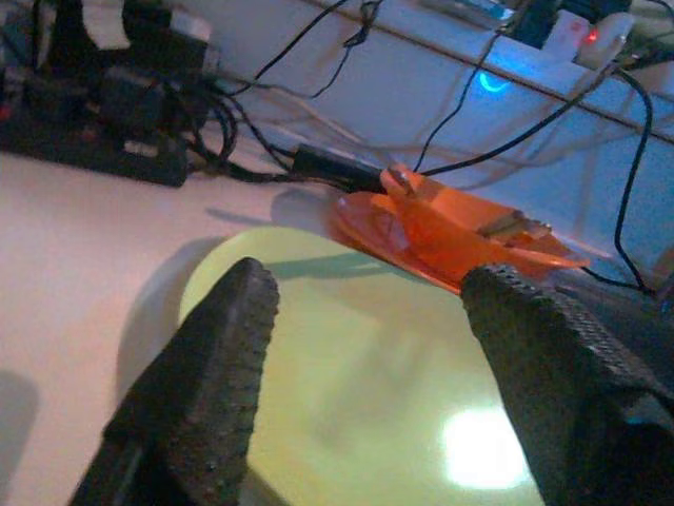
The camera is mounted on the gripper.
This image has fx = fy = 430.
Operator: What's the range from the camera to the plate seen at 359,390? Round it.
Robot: 21 centimeters.
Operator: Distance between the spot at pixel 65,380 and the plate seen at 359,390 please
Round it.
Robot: 12 centimeters.
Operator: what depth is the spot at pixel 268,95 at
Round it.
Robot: 58 centimeters.
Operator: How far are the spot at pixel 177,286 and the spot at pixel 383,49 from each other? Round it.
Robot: 43 centimeters.
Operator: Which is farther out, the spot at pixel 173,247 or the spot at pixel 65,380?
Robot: The spot at pixel 173,247.
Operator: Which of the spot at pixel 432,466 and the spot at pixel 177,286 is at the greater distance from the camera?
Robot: The spot at pixel 177,286.
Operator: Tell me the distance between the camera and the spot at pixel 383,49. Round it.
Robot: 53 centimeters.
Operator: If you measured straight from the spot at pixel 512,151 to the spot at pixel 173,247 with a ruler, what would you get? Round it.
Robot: 46 centimeters.
